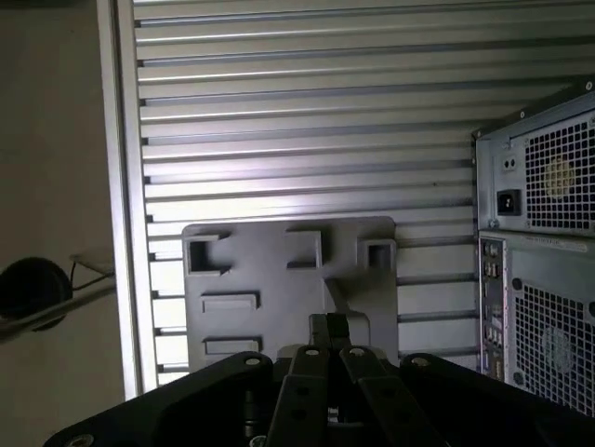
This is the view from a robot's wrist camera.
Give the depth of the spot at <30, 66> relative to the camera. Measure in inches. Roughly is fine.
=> Somewhere near 45 inches.
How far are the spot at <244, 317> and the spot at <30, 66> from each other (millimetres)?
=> Looks like 1253 millimetres.
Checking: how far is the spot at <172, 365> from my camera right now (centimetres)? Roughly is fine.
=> Somewhere near 39 centimetres.
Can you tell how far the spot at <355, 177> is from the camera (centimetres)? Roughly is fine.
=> Maybe 38 centimetres.
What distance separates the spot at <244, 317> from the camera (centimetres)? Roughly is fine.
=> It's about 37 centimetres away.
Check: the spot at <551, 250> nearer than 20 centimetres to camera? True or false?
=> False.
